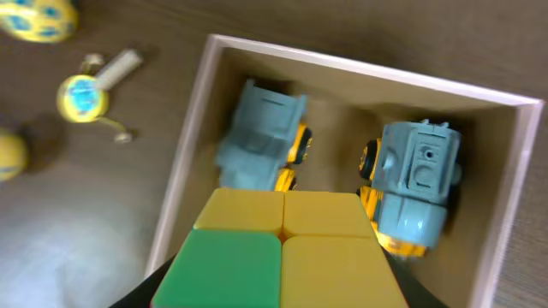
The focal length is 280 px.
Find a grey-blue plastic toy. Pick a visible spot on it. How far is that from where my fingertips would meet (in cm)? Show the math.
Where the fingertips would meet: at (270, 254), depth ≈ 9.5 cm
Grey-blue plastic toy: at (259, 139), depth ≈ 19.9 cm
Ahead = object depth − fingertip depth = 19.9 − 9.5 = 10.4 cm
Right of the fingertips ≈ -0.8 cm
Down from the fingertips ≈ -4.4 cm
Straight-line distance = √(ahead² + right² + down²) = √(10.4² + (-0.8)² + (-4.4)²) = 11.3 cm
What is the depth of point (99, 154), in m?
0.299
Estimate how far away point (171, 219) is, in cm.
18.0
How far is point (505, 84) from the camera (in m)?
0.241
